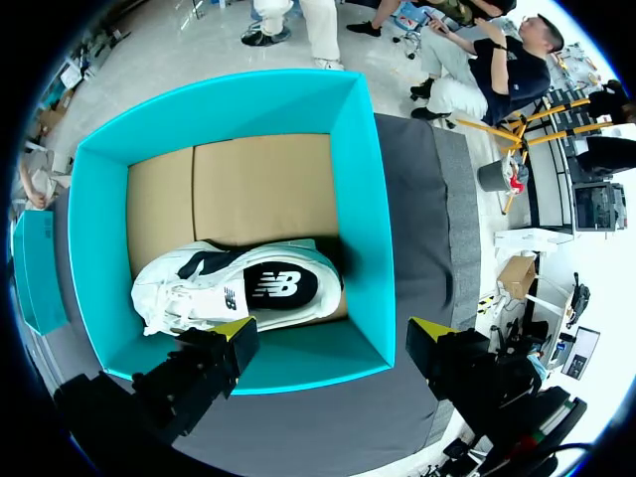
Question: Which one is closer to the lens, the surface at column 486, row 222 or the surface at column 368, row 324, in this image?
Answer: The surface at column 368, row 324.

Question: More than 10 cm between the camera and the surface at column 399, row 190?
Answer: Yes.

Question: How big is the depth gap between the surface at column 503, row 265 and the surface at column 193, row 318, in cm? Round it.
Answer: Approximately 128 cm.

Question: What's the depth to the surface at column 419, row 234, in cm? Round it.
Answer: Approximately 33 cm.

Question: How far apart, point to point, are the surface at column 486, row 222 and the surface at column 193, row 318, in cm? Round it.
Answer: Approximately 183 cm.

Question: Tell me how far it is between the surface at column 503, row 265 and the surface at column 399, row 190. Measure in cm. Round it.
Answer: Approximately 187 cm.

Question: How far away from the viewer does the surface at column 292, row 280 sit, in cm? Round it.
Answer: Approximately 24 cm.

